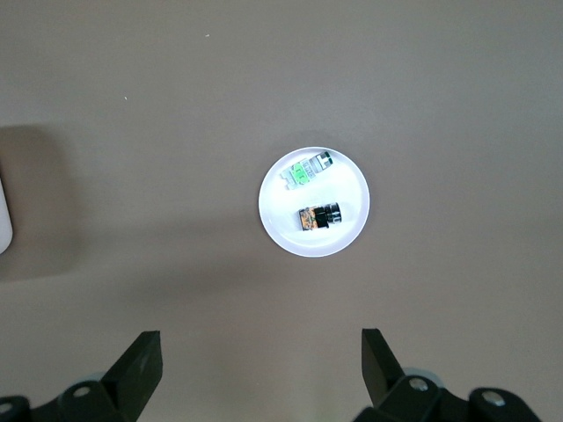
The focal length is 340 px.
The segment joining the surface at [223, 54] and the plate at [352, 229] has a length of 35.7 cm.
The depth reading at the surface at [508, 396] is 9.5 cm.
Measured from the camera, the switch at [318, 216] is 55.7 cm away.
